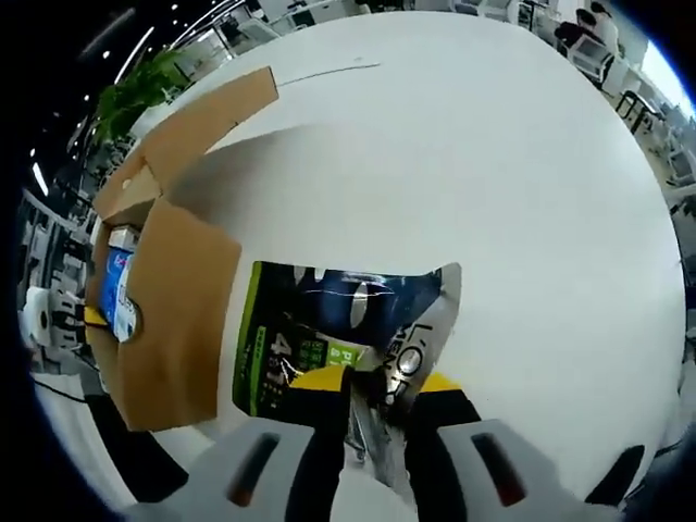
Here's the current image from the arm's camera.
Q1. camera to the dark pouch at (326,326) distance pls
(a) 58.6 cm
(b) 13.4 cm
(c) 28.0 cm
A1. b

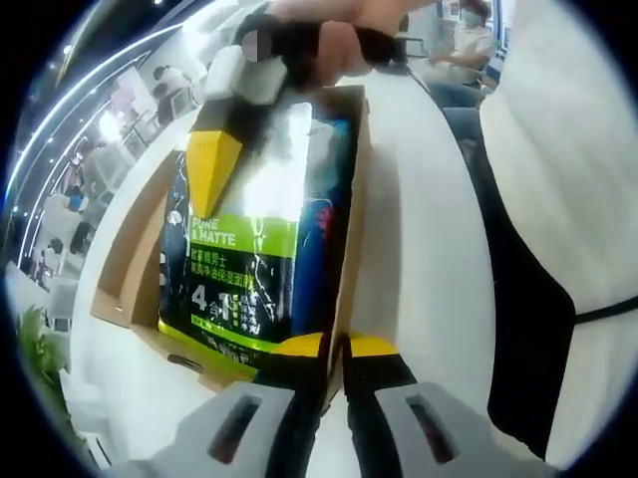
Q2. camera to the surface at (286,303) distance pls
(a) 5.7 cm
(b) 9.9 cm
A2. b

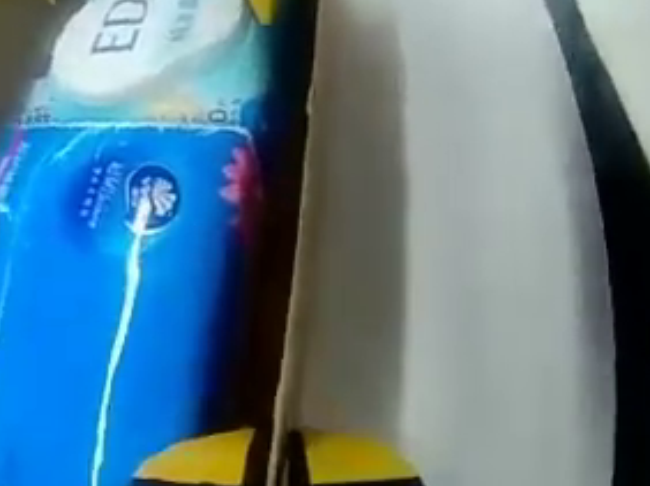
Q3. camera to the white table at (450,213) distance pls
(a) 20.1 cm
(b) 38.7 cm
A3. a

